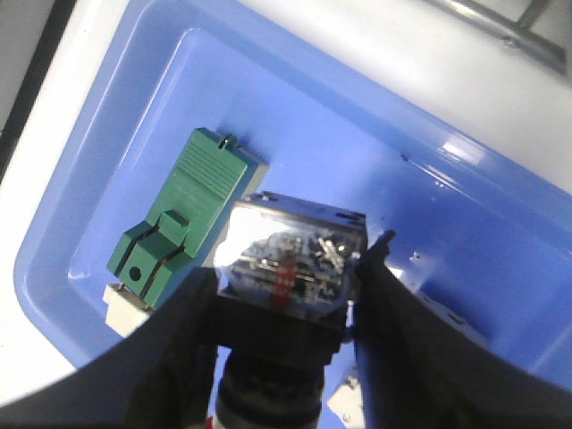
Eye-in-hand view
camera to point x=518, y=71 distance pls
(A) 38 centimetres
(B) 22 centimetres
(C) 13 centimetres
(B) 22 centimetres
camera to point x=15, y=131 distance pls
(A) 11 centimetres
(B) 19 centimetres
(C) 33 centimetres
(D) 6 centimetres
(C) 33 centimetres
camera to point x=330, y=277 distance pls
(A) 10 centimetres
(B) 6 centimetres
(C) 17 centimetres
(A) 10 centimetres
